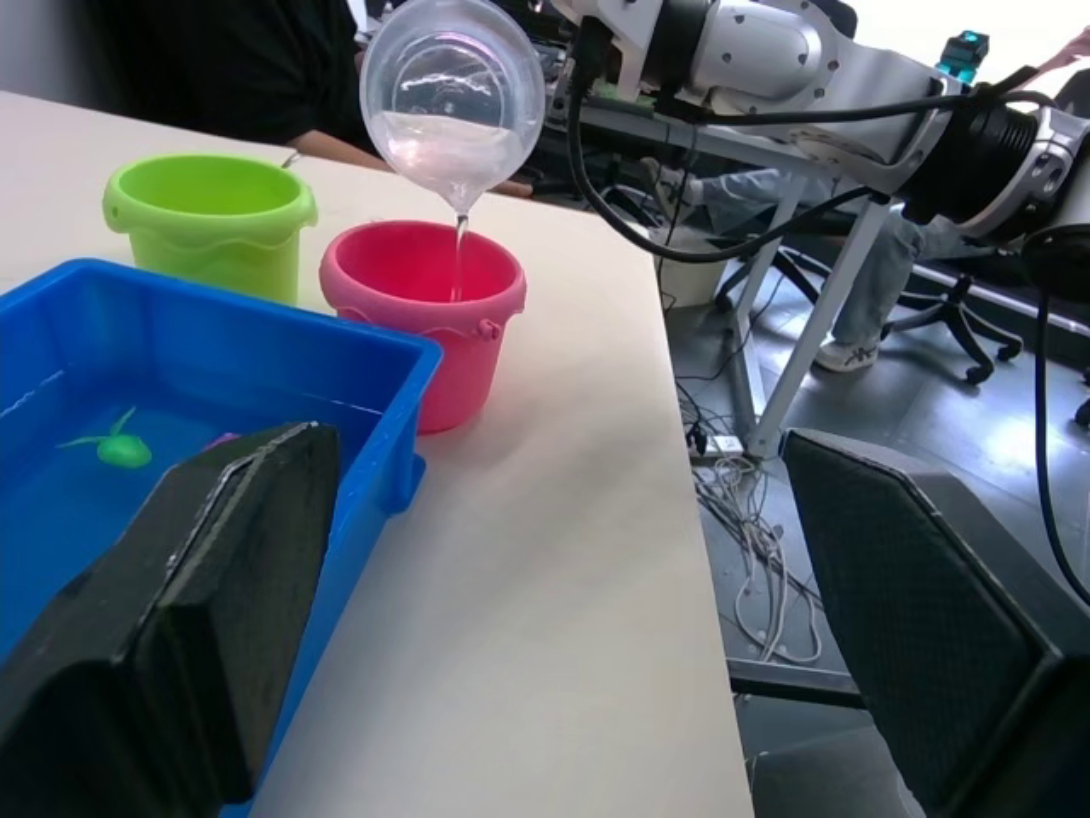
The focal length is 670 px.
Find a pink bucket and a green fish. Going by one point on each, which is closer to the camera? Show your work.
Pink bucket: pixel (387, 271), depth: about 37.4 cm
Green fish: pixel (120, 450), depth: about 29.0 cm
Compare the depths: 29.0 < 37.4
Answer: green fish
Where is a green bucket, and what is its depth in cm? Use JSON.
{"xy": [206, 220], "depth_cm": 33.6}
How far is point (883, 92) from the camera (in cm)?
29.0
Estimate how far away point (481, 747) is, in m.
0.224
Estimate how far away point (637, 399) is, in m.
0.428
